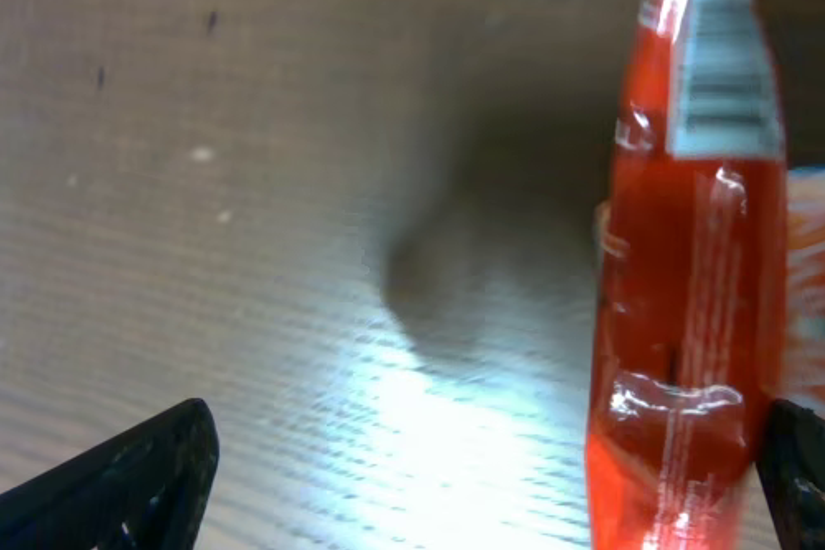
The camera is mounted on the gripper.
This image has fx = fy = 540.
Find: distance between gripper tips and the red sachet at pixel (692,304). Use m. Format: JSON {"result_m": 0.044}
